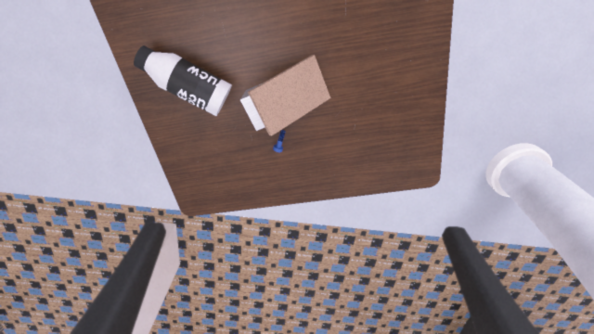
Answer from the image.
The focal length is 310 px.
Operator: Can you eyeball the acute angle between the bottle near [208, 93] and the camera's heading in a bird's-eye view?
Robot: roughly 62 degrees
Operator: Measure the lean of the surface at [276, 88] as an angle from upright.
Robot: roughly 57 degrees
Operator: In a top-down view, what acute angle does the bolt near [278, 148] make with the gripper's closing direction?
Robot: roughly 74 degrees
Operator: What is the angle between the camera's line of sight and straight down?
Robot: roughly 30 degrees
